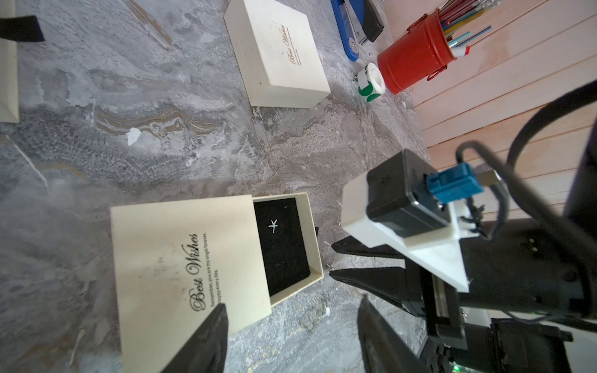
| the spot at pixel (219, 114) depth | 0.187 m |
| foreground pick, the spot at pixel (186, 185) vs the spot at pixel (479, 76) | The spot at pixel (186, 185) |
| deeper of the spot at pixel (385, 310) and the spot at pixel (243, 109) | The spot at pixel (385, 310) |
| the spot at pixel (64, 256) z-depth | 0.112 m |
